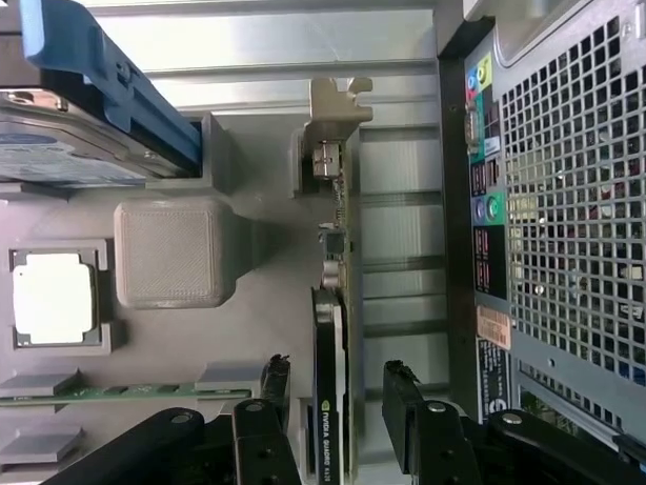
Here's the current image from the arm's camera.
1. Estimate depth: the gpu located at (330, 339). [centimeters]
approximately 17.0 centimeters
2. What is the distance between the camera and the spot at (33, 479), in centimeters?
approximately 21.7 centimeters
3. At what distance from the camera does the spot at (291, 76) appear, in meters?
approximately 0.250 meters
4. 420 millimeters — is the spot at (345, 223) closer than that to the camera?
yes
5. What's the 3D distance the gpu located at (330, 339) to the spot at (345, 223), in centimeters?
approximately 4.8 centimeters
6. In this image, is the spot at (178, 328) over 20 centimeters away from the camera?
yes
